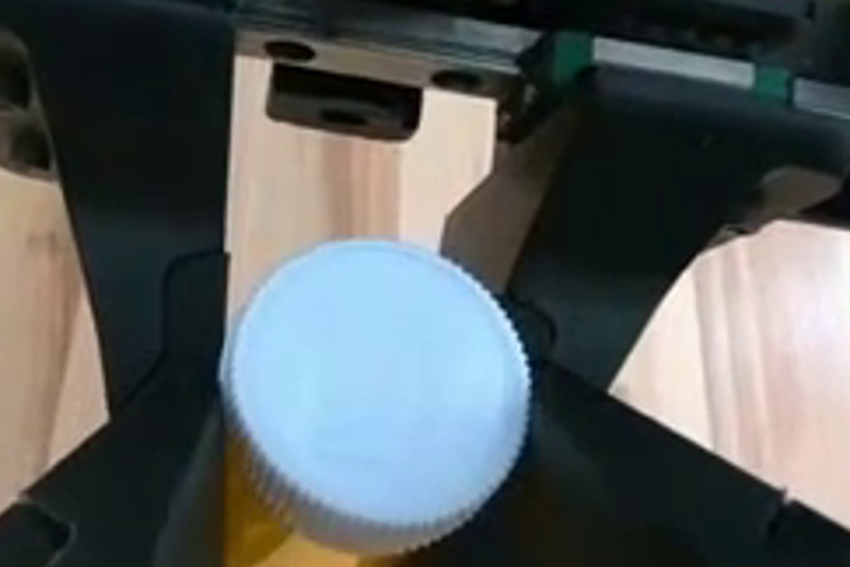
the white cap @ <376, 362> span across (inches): 1.0
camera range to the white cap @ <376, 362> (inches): 3.6
